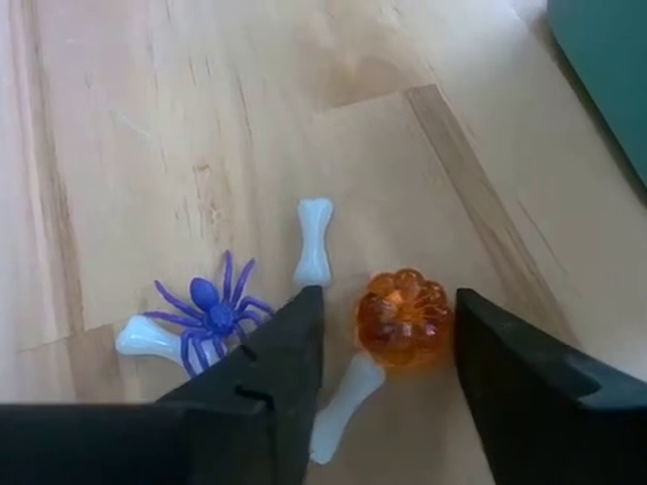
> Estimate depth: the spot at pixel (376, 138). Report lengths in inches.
~5.2 in
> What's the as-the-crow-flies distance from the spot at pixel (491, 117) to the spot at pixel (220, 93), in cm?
~8.6 cm
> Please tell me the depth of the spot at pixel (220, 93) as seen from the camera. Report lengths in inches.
~5.5 in
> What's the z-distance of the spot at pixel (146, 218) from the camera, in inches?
~4.8 in
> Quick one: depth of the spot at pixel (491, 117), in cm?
~13.6 cm
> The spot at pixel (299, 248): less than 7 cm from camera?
nope
